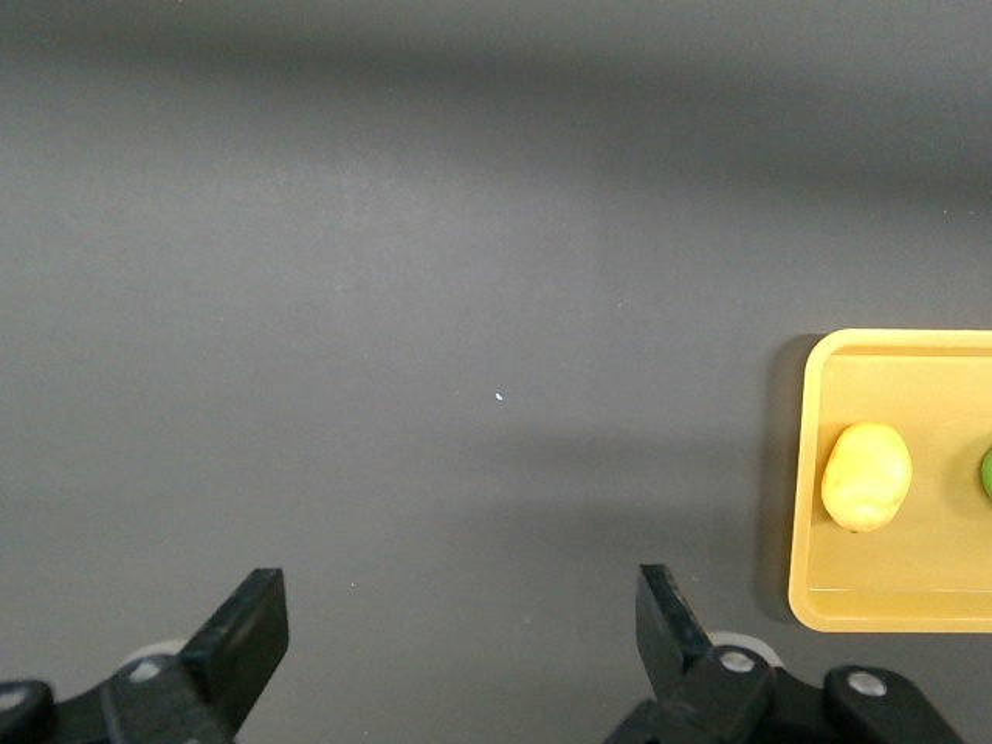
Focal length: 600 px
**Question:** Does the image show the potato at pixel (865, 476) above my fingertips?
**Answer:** yes

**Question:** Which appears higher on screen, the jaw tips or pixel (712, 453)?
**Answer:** pixel (712, 453)

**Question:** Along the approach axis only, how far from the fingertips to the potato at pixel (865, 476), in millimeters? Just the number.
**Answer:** 317

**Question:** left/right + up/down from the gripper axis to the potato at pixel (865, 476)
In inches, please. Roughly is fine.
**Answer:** right by 12, down by 2

